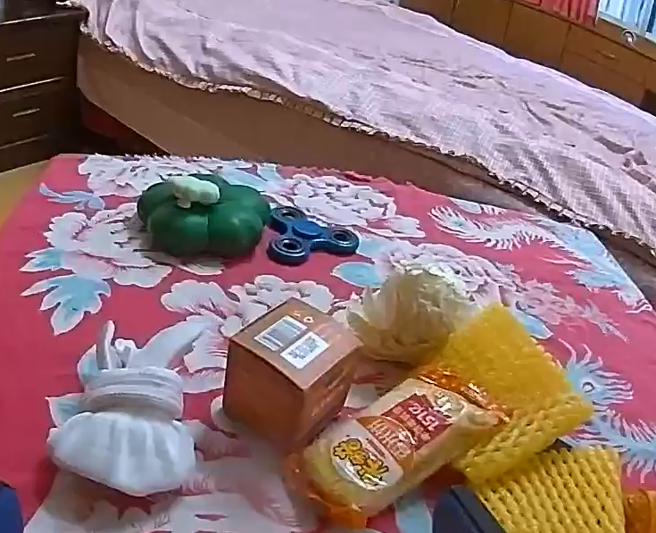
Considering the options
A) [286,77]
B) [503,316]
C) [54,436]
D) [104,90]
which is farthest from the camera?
[104,90]

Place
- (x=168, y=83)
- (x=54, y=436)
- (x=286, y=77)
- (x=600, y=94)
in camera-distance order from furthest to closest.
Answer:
1. (x=600, y=94)
2. (x=168, y=83)
3. (x=286, y=77)
4. (x=54, y=436)

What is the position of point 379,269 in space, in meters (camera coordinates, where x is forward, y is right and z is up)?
(0.402, 0.038, -0.002)

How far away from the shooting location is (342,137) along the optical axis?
1.083 m

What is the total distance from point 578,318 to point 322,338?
0.881 feet

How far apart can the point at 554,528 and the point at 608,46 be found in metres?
3.246

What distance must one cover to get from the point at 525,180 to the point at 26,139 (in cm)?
149.0

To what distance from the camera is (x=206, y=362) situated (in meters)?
0.285

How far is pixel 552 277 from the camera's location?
46.1 centimetres

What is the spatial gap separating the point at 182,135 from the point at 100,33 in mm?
493

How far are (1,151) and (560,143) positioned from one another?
62.31 inches

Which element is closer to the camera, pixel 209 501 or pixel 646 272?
pixel 209 501

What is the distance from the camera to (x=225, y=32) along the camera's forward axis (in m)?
1.388

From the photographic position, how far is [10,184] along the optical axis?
1488 mm

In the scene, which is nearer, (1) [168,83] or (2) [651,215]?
(2) [651,215]

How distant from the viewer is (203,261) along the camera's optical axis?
0.365 meters

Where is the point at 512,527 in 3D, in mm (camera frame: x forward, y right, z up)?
(212, 85, -109)

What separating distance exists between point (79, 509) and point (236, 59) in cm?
123.5

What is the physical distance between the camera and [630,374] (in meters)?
0.363

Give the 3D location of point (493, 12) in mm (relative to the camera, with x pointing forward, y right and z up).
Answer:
(3059, 1070, 1577)

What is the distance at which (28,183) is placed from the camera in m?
1.510

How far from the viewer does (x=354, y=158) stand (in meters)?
1.080

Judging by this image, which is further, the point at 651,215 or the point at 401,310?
the point at 651,215
